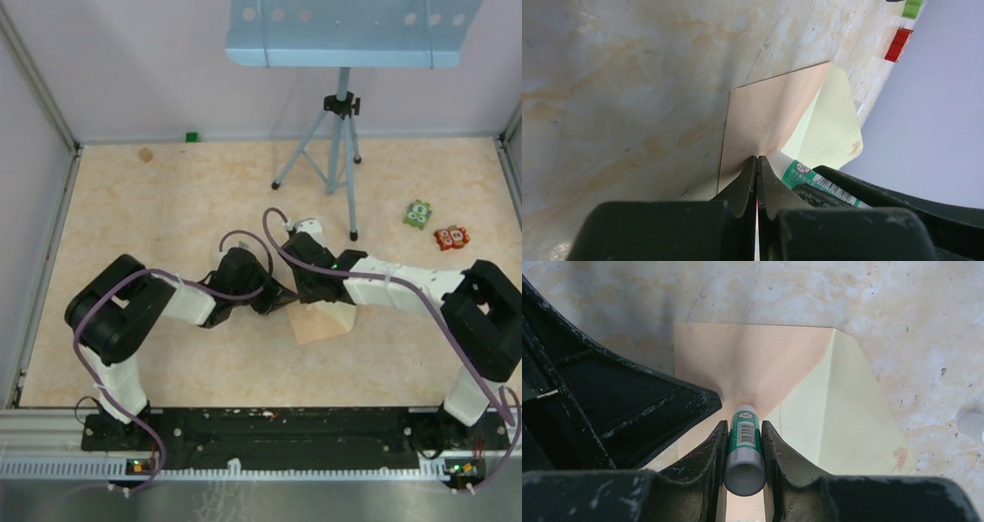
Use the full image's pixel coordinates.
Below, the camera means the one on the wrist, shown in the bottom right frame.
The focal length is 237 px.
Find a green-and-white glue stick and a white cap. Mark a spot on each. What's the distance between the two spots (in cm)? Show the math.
Green-and-white glue stick: pixel (744, 440), depth ≈ 12.1 cm
White cap: pixel (971, 424), depth ≈ 17.7 cm
Difference in the image plane ≈ 17.0 cm
Depth difference = 17.7 - 12.1 = 5.6 cm
Distance = sqrt(difference in the image plane^2 + depth difference^2) = sqrt(17.0^2 + 5.6^2) = 17.9 cm
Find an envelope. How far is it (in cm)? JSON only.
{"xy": [740, 365], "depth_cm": 17.0}
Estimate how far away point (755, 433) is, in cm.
13.2
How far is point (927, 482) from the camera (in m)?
0.033
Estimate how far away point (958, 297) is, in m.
0.161
